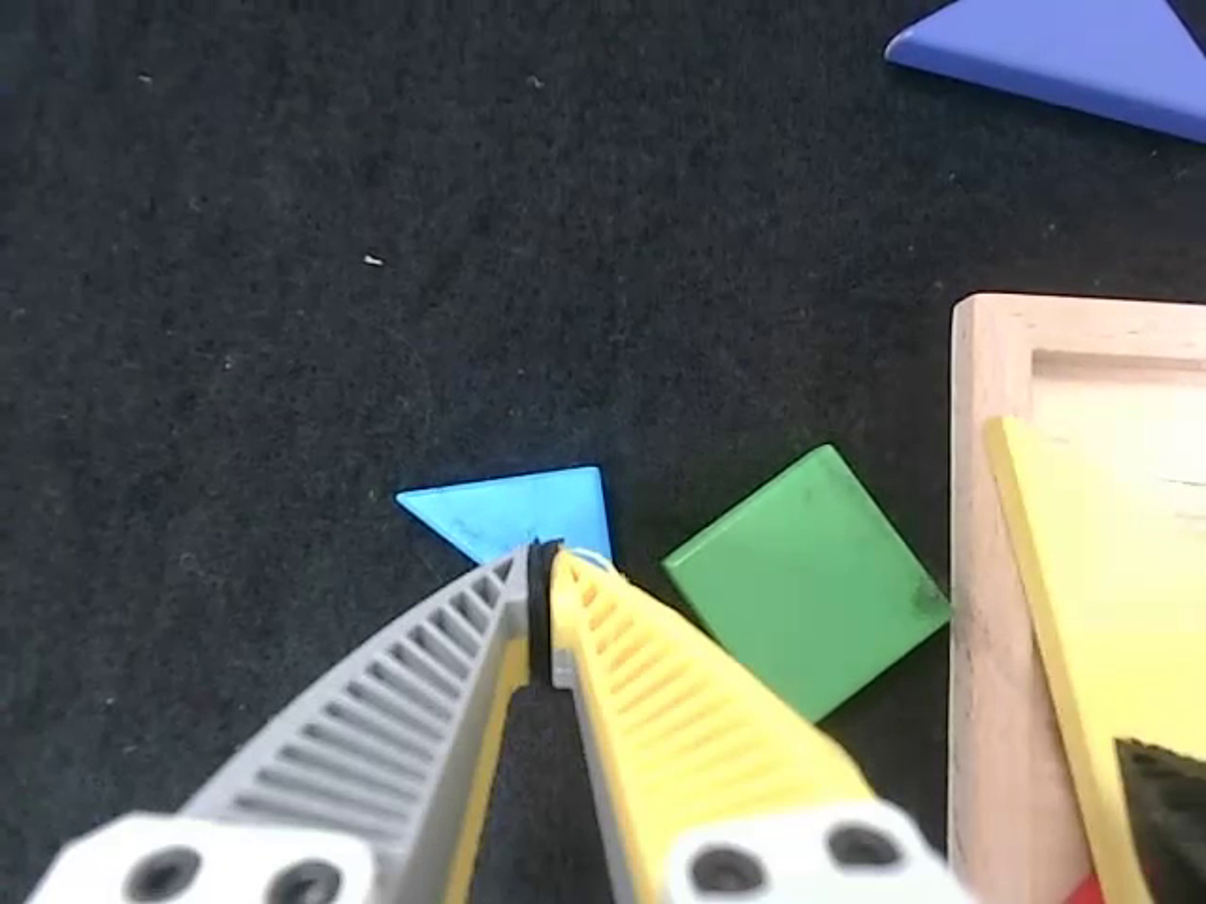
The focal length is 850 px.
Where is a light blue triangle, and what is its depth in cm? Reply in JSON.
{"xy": [511, 515], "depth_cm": 14.2}
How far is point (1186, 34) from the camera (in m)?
0.155
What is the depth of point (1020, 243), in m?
0.157
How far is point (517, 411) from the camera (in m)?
0.150
